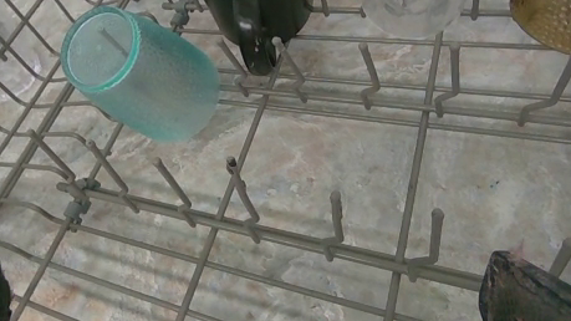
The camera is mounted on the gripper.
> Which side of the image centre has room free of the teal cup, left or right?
right
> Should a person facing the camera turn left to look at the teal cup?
no
